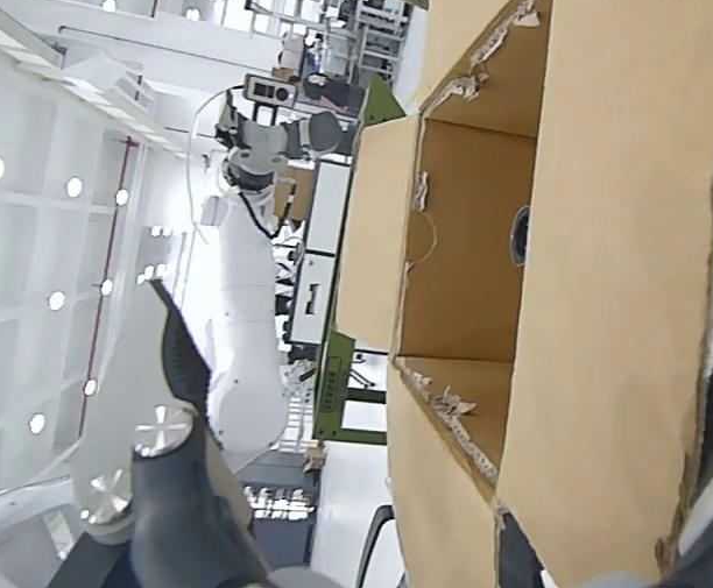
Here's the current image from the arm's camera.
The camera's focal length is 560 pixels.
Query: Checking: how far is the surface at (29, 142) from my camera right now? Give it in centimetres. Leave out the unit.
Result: 629.9
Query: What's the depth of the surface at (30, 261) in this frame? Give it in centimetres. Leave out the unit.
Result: 662.5
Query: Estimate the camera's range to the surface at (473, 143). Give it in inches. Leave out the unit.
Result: 20.0
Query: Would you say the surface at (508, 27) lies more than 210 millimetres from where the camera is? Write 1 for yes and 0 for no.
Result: 1
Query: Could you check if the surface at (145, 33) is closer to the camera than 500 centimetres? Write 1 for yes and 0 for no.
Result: 0
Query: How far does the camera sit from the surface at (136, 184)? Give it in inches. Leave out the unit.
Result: 302.6
